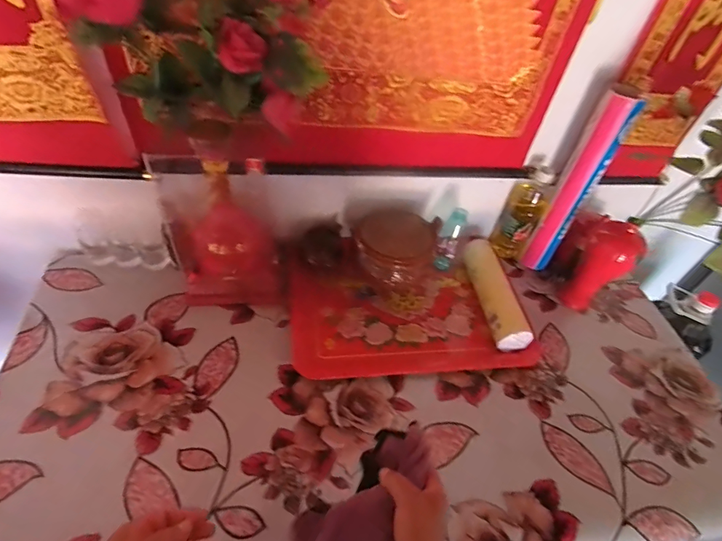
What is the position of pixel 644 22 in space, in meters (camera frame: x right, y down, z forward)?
(0.434, -0.378, 0.624)

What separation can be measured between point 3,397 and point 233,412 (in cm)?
32.9

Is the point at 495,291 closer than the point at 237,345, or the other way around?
the point at 237,345

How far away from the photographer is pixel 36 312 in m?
0.70

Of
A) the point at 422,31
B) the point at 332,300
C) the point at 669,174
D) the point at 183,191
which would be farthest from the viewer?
the point at 669,174

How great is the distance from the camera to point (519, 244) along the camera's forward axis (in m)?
0.87

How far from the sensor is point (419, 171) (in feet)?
2.57

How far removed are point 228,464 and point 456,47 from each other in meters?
0.69

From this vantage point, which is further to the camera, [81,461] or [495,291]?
[495,291]

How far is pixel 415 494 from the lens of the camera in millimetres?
411

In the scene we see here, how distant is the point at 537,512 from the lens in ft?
1.81

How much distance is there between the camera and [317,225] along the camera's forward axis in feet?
2.67

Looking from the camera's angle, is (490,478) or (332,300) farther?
(332,300)

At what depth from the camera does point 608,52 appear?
0.66 m

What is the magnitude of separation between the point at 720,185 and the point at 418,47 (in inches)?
17.52

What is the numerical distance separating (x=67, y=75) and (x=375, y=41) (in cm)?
42.9

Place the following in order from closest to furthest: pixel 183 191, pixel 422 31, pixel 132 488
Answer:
1. pixel 132 488
2. pixel 422 31
3. pixel 183 191

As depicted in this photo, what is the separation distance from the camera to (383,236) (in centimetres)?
73.5

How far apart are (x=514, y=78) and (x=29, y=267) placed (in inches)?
40.69

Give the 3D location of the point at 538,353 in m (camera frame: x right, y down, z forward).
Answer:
(0.317, 0.148, 0.717)

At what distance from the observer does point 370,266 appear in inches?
28.90

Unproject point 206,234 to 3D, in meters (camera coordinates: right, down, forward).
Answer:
(-0.259, -0.061, 0.694)

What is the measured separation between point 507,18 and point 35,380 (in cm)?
87.7
